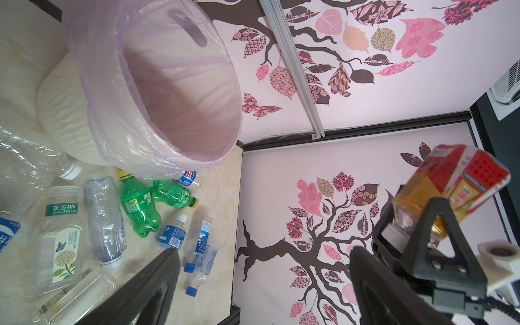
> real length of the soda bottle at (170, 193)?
15.3 cm
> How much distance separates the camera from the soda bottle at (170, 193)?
51.2 cm
